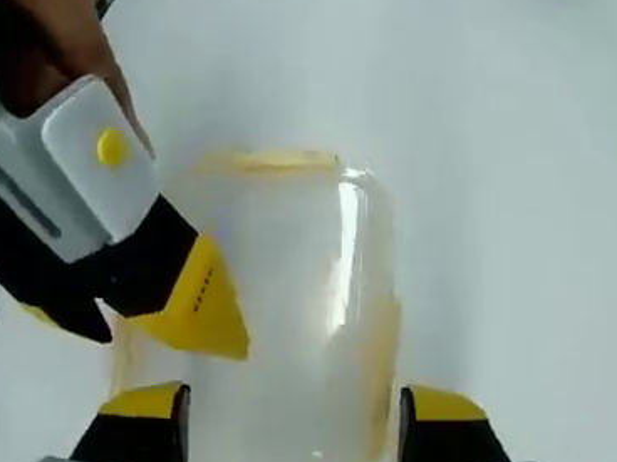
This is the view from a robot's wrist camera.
measured depth of the surface at (260, 263) ... 0.216 m
the surface at (163, 62) range from camera ... 0.296 m
extra depth of the surface at (151, 19) over the surface at (202, 67) ... 0.050 m
the surface at (426, 208) z-depth ... 0.210 m
lens-to-surface at (151, 82) distance ... 0.289 m
estimated depth of the surface at (512, 302) ... 0.183 m
